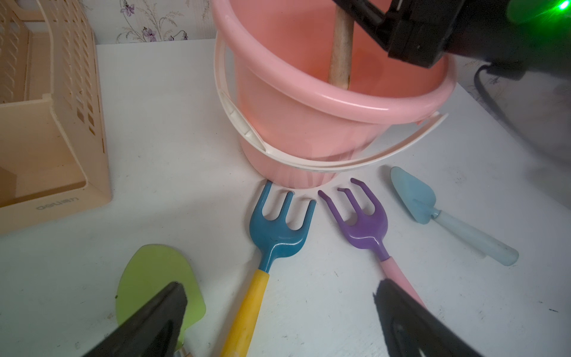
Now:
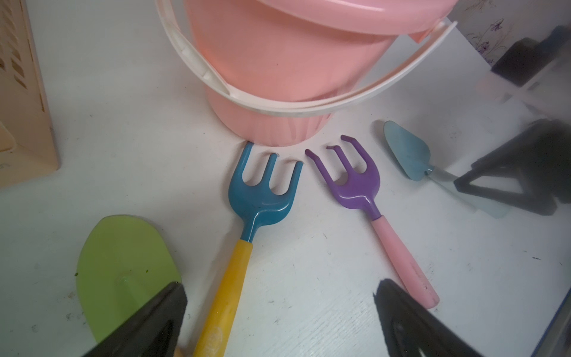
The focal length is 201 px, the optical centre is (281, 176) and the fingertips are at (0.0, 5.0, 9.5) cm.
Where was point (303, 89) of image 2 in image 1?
[320, 149]
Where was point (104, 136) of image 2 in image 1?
[148, 174]
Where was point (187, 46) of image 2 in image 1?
[235, 110]
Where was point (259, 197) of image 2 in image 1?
[276, 231]
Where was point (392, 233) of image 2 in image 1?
[400, 275]
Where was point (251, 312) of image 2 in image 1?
[265, 345]
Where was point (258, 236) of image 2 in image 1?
[274, 269]
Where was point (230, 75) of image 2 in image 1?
[266, 133]
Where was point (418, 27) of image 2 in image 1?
[416, 118]
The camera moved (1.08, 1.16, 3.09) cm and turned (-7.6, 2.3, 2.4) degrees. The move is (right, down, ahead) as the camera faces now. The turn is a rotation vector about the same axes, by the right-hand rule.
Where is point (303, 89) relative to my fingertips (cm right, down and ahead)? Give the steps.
Match in image 1: (320, 149)
Lens distortion: small, but non-square pixels can throw off triangulation
Depth by eye: about 15.0 cm
Right of the camera: about 1.6 cm
Down from the camera: about -6.0 cm
From the fingertips = (right, down, depth) - fingertips = (1.6, -6.0, 15.0) - (0.0, 5.0, 9.5) = (1.6, -11.0, 5.5) cm
Between the fingers? no
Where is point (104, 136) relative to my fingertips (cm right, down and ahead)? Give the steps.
Match in image 1: (148, 174)
Lens distortion: small
With the camera's turn undone = (148, 174) rotated by (7.6, -2.3, -2.4) degrees = (134, 153)
Disparity in x = 134 - 104 = 30 px
Pixels from centre = 134 - 281 = -147 px
Depth = (focal length * move right - pixels from centre * move ahead) / disparity = (201 * 1.08 - (-147) * 3.09) / 30 = (217.08 - (-454.23)) / 30 = 671.31 / 30 = 22.4 cm
Right of the camera: about -19.9 cm
Down from the camera: about -4.1 cm
From the fingertips = (right, down, depth) - fingertips = (-19.9, -4.1, 22.4) - (0.0, 5.0, 9.5) = (-19.9, -9.1, 12.9) cm
Between the fingers? no
